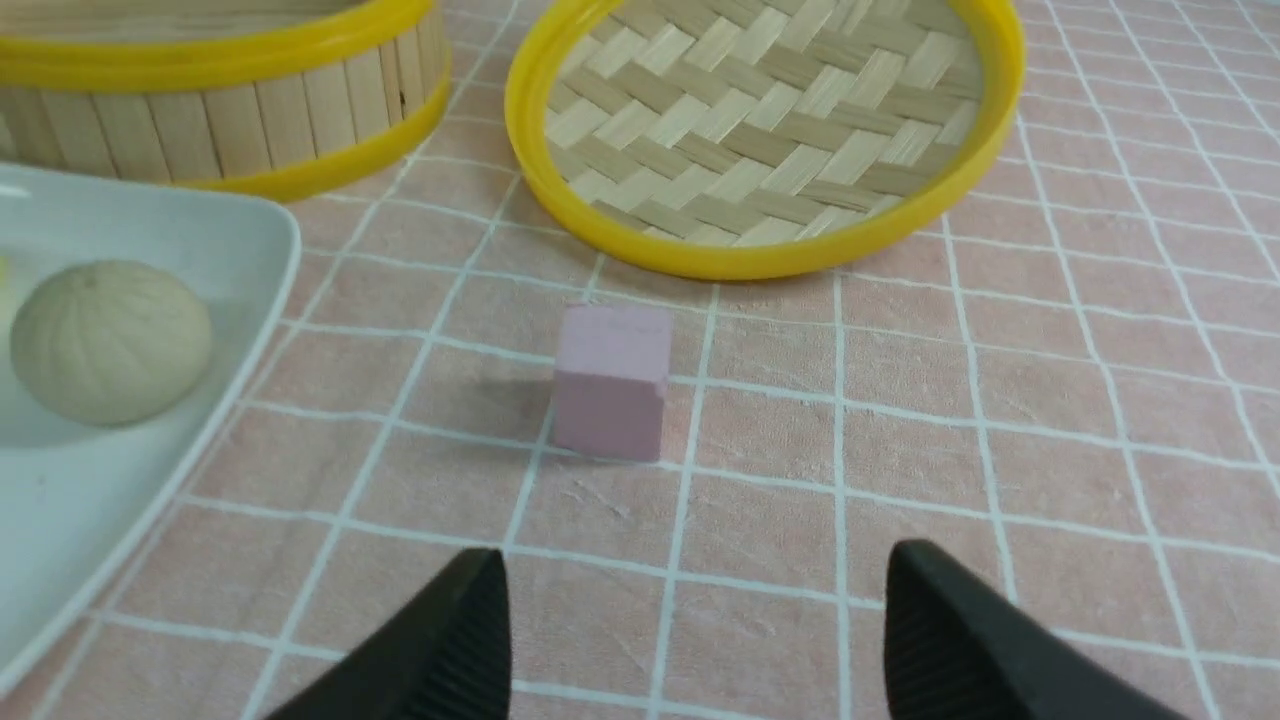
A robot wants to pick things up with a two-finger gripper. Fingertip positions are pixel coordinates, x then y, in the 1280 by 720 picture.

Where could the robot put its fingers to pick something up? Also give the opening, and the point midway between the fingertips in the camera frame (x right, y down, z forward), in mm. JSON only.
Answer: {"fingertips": [[525, 397], [696, 409]], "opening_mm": 56, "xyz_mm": [-16, 8, 295]}

